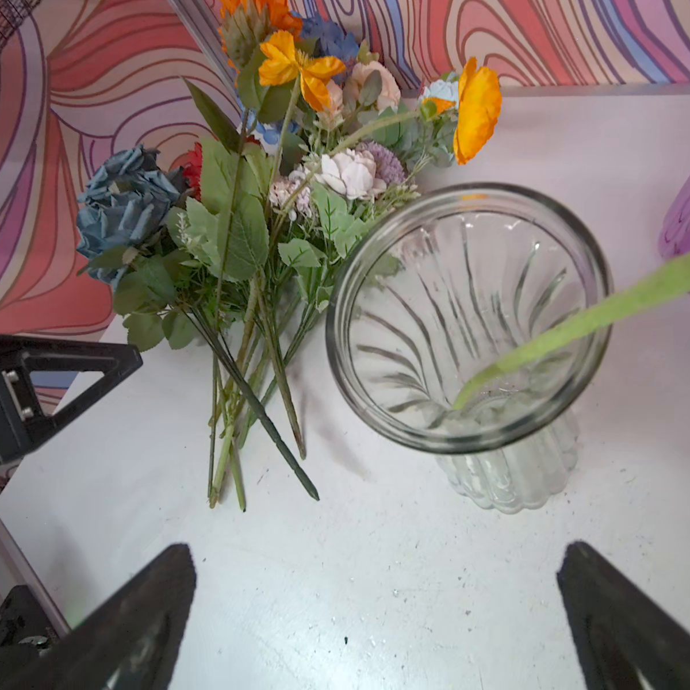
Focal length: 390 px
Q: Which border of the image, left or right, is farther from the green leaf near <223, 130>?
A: right
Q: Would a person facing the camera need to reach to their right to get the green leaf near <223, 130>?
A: yes
